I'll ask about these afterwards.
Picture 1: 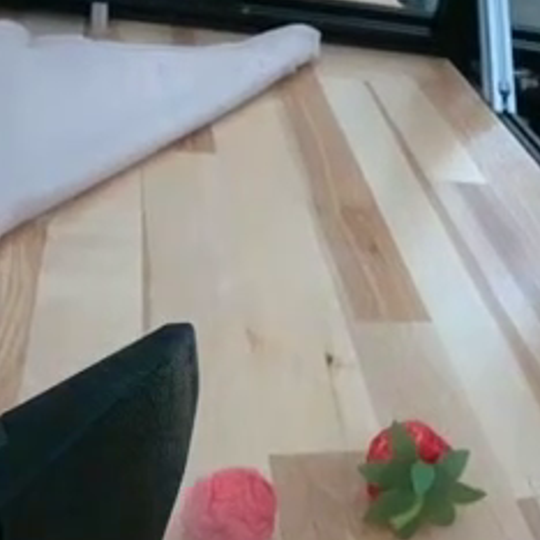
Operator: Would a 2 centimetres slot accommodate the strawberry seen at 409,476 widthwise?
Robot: no
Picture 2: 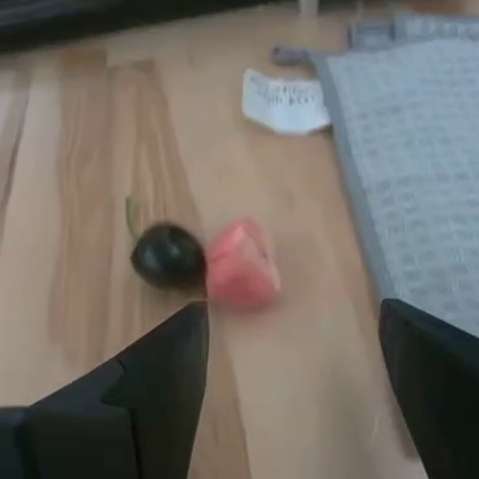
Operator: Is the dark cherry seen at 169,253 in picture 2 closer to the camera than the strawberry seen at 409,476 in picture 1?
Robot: yes
